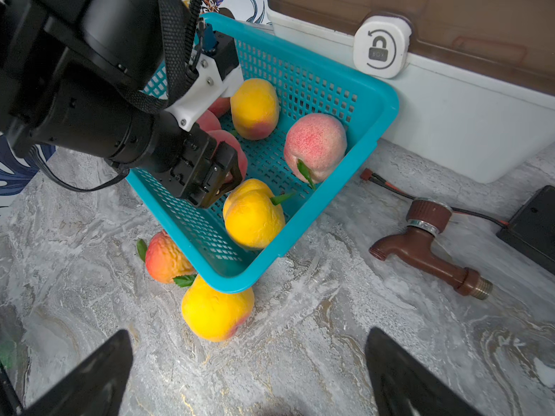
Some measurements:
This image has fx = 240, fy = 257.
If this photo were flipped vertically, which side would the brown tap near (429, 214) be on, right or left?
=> Right.
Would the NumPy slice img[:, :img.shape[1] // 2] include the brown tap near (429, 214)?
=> No.
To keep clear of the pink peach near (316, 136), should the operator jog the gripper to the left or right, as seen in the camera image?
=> Left.
